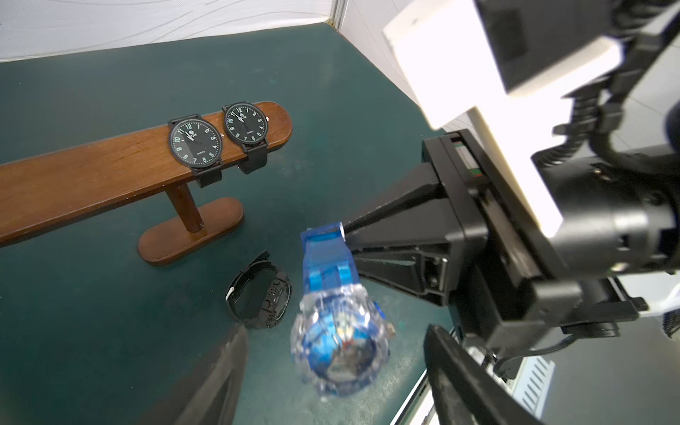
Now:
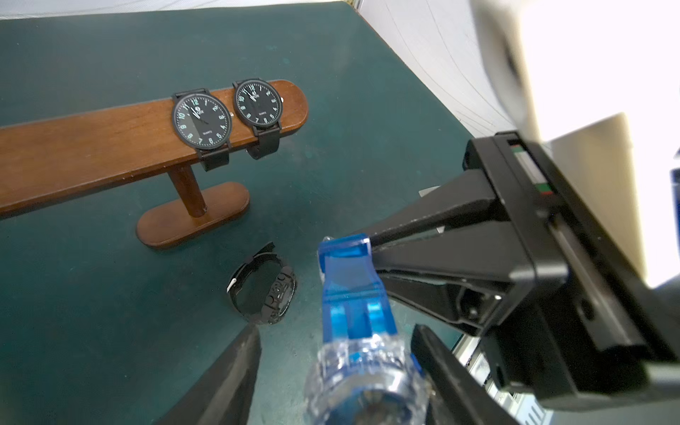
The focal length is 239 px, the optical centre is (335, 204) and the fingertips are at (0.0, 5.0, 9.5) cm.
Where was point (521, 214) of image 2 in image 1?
[456, 192]
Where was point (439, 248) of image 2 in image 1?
[396, 225]
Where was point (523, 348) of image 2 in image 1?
[473, 305]
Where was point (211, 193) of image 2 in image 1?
[207, 209]
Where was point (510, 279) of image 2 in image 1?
[447, 240]
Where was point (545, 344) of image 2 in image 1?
[483, 293]
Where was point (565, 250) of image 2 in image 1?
[491, 217]
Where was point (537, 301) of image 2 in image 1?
[475, 261]
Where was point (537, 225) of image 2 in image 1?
[468, 199]
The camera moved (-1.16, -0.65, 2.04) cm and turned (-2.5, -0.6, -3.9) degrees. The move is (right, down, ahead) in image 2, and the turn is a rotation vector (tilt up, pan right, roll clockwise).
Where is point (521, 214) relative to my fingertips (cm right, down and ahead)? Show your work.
Same point in image 1: (456, 192)
Lens distortion: small
With the camera's turn undone = (456, 192) rotated by (2.5, 0.6, 3.9) degrees = (460, 190)
Parallax in x = 460 - 521 = -61 px
Pixels from centre = 460 - 335 = 125 px
Depth = (focal length × move right - pixels from centre × move ahead) / parallax = (239 × (-1.16) - 125 × 2.04) / (-61) = (-277.24 - 255) / (-61) = -532.24 / (-61) = 8.7 cm
Right of the camera = (x - centre x) × depth / focal length = (521 - 335) × 8.7 / 239 = 6.8 cm
Down from the camera = (y - centre y) × depth / focal length = (214 - 204) × 8.7 / 239 = 0.4 cm
From the fingertips = (right, down, depth) - fingertips = (6.8, 0.4, 8.7) - (0.0, 5.0, 9.5) = (6.8, -4.6, -0.8) cm
Between the fingers? no
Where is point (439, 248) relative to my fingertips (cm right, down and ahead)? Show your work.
Same point in image 1: (396, 225)
Lens distortion: small
With the camera's turn undone = (396, 225) rotated by (2.5, 0.6, 3.9) degrees = (397, 219)
Parallax in x = 397 - 439 = -42 px
Pixels from centre = 397 - 335 = 62 px
Depth = (focal length × move right - pixels from centre × move ahead) / parallax = (239 × (-1.16) - 62 × 2.04) / (-42) = (-277.24 - 126.48) / (-42) = -403.72 / (-42) = 9.6 cm
Right of the camera ≈ 4.2 cm
Down from the camera ≈ 1.6 cm
From the fingertips = (right, down, depth) - fingertips = (4.2, 1.6, 9.6) - (0.0, 5.0, 9.5) = (4.2, -3.4, 0.1) cm
Between the fingers? no
